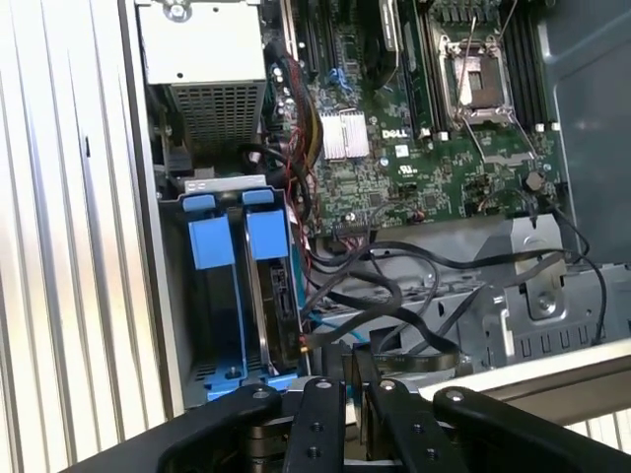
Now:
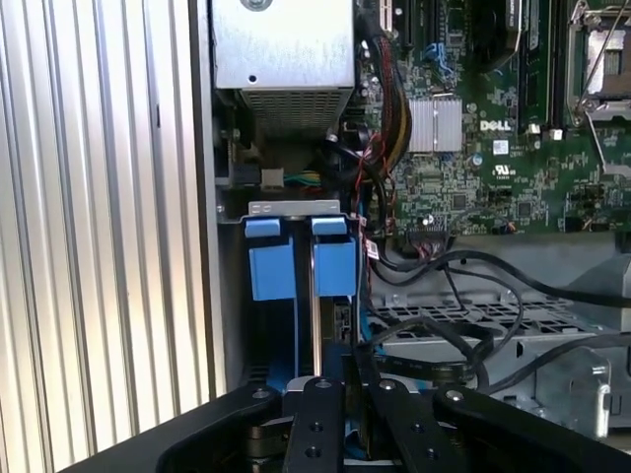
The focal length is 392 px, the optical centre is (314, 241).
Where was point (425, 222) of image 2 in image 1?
[348, 219]
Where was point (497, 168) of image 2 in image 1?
[401, 168]
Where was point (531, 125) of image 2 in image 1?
[422, 129]
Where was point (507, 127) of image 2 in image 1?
[404, 134]
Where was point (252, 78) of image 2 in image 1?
[180, 75]
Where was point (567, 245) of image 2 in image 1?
[470, 230]
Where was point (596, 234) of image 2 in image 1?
[491, 217]
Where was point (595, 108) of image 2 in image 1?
[470, 115]
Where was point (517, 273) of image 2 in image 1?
[432, 256]
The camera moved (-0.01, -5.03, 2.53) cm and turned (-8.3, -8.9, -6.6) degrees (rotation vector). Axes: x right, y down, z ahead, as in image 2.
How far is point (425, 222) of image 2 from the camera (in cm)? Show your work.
In image 1: (348, 219)
Lens distortion: small
With the camera's turn undone = (348, 219) rotated by (8.3, 8.9, 6.6) degrees = (418, 168)
Parallax in y = 168 - 222 = -54 px
Pixels from centre = 168 - 241 = -73 px
Depth = (focal length · move down - pixels from centre · move ahead) / parallax = (392 · (-5.03) - (-73) · 2.53) / (-54) = (-1971.76 - (-184.69)) / (-54) = -1787.07 / (-54) = 33.1 cm
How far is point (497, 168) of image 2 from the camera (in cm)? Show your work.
In image 1: (401, 168)
Lens distortion: small
With the camera's turn undone = (401, 168) rotated by (8.3, 8.9, 6.6) degrees = (485, 117)
Parallax in y = 117 - 168 = -51 px
Pixels from centre = 117 - 241 = -124 px
Depth = (focal length · move down - pixels from centre · move ahead) / parallax = (392 · (-5.03) - (-124) · 2.53) / (-51) = (-1971.76 - (-313.72)) / (-51) = -1658.04 / (-51) = 32.5 cm
